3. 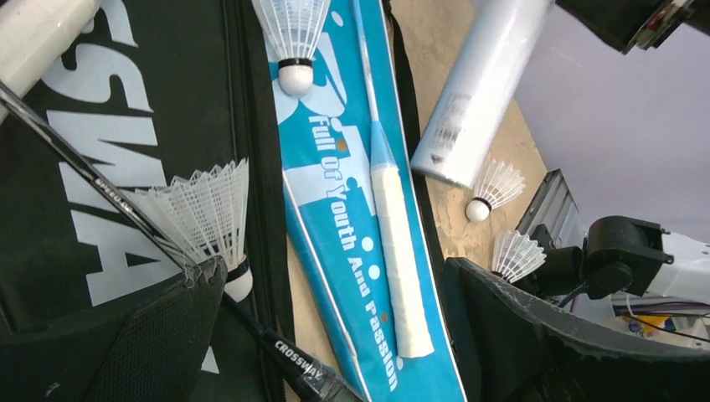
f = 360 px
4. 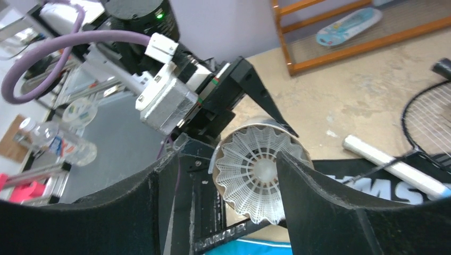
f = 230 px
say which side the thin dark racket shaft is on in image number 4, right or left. right
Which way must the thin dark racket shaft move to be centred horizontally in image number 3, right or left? right
